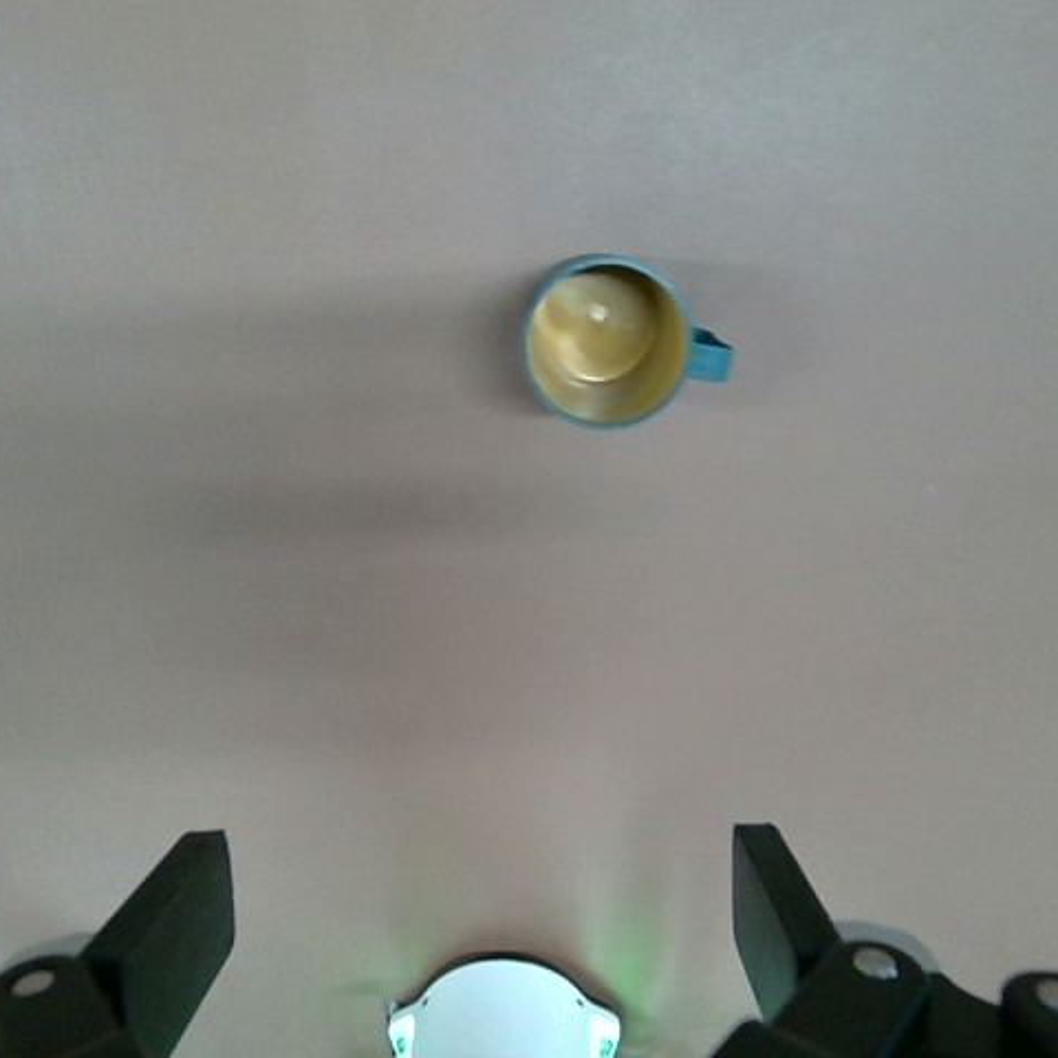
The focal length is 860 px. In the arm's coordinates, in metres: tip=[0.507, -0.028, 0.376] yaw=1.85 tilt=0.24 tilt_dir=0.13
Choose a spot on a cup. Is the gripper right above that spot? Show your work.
Cup: pixel (611, 340)
Going straight down, the gripper lands at: (536, 416)
Error right in the image ≈ 0.043 m
Error up in the image ≈ 0.046 m
Image right, in the arm's axes = (cos(yaw), sin(yaw)) = (cos(1.85), sin(1.85)) = (-0.276, 0.961)
Image up, in the arm's axes = (-sin(yaw), cos(yaw)) = (-0.961, -0.276)
Move = error right × image right + error up × image up = 0.043 × (-0.276, 0.961) + 0.046 × (-0.961, -0.276) = (-0.056, 0.029) m
Goal = tip + move = (0.507, -0.028) + (-0.056, 0.029) = (0.451, 0.001) m
Length of the move = √((-0.056)² + 0.029²) = 0.063 m
Lined up (within 0.02 m)? 0.063 ≥ 0.02, so no
